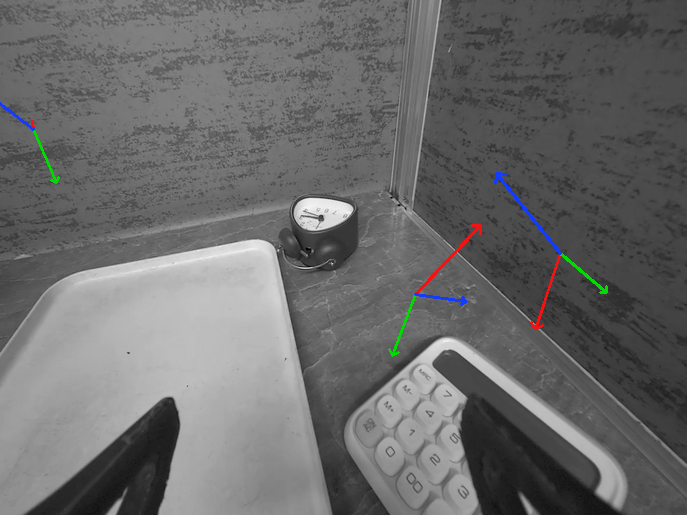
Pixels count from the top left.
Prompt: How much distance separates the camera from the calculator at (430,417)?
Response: 20.5 cm

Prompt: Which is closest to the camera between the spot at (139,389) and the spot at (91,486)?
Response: the spot at (91,486)

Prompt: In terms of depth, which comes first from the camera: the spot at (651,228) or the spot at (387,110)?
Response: the spot at (651,228)

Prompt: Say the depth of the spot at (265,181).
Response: 47.0 cm

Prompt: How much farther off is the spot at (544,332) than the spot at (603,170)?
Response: 8.8 cm

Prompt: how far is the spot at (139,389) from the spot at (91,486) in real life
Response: 22.1 cm

